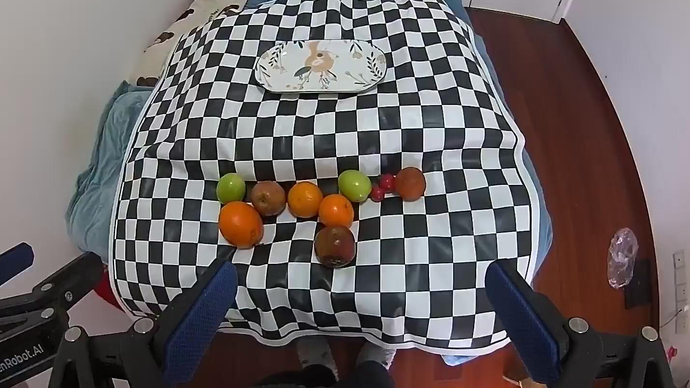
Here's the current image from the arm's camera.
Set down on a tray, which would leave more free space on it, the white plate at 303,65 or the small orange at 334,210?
the small orange

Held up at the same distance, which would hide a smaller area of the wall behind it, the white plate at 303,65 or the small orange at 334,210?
the small orange

